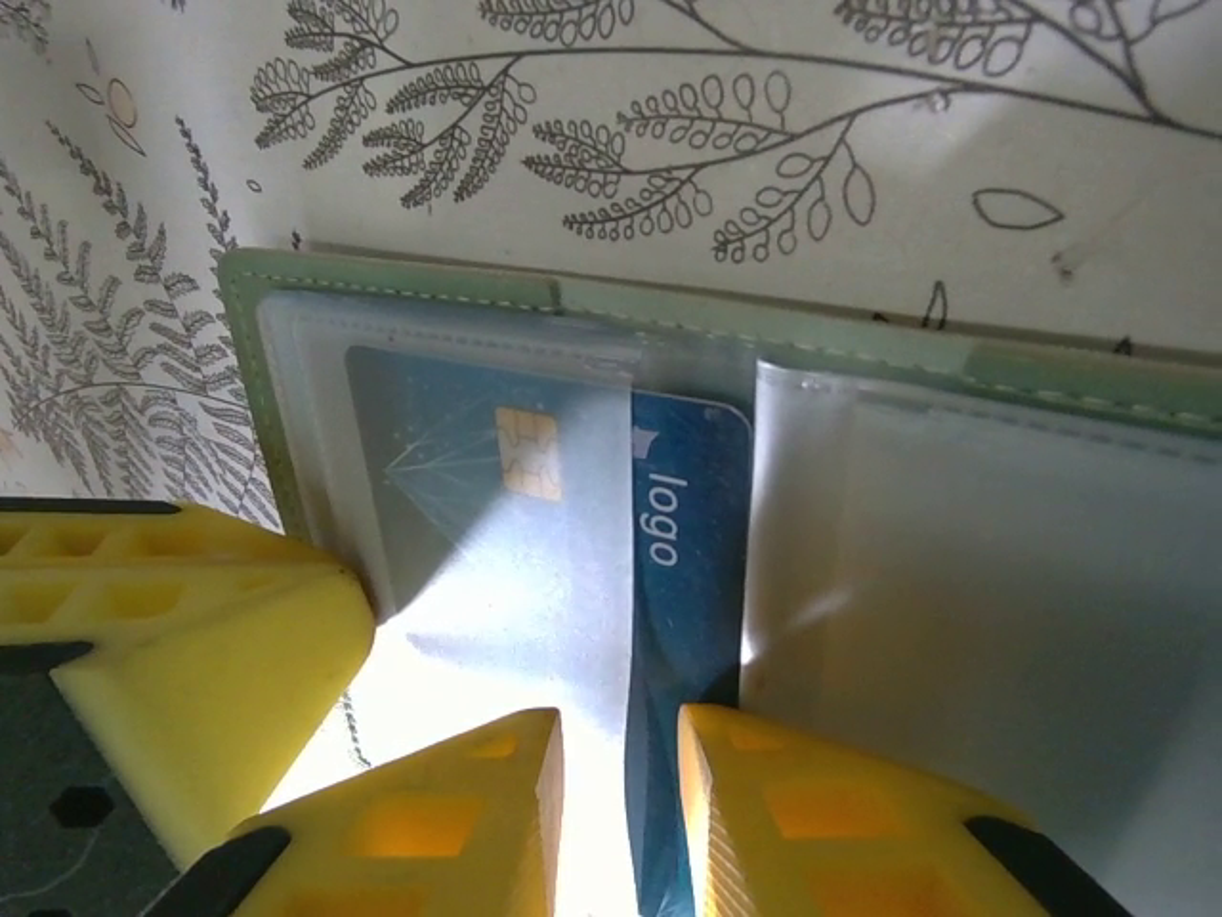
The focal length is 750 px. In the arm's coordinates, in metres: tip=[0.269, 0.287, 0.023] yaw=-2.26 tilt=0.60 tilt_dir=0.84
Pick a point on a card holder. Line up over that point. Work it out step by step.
Card holder: pixel (993, 356)
Going straight down, the gripper lands at: (646, 719)
Error right in the image: about 0.032 m
Error up in the image: about 0.052 m
Image right, in the arm's axes = (cos(yaw), sin(yaw)) = (cos(-2.26), sin(-2.26)) = (-0.636, -0.772)
Image up, in the arm's axes = (-sin(yaw), cos(yaw)) = (0.772, -0.636)
Move = error right * image right + error up * image up = 0.032 * (-0.636, -0.772) + 0.052 * (0.772, -0.636) = (0.020, -0.058) m
Goal = tip + move = (0.269, 0.287) + (0.020, -0.058) = (0.289, 0.229) m
Distance to move = sqrt(0.020^2 + (-0.058)^2) = 0.061 m
Lined up before the move (within 0.02 m)? 0.061 >= 0.02, so no
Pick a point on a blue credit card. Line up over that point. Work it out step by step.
Blue credit card: pixel (682, 512)
Going straight down, the gripper lands at: (646, 719)
Error right in the image: about 0.005 m
Error up in the image: about 0.031 m
Image right, in the arm's axes = (cos(yaw), sin(yaw)) = (cos(-2.26), sin(-2.26)) = (-0.636, -0.772)
Image up, in the arm's axes = (-sin(yaw), cos(yaw)) = (0.772, -0.636)
Move = error right * image right + error up * image up = 0.005 * (-0.636, -0.772) + 0.031 * (0.772, -0.636) = (0.021, -0.024) m
Goal = tip + move = (0.269, 0.287) + (0.021, -0.024) = (0.290, 0.263) m
Distance to move = sqrt(0.021^2 + (-0.024)^2) = 0.032 m
Lined up before the move (within 0.02 m)? 0.032 >= 0.02, so no
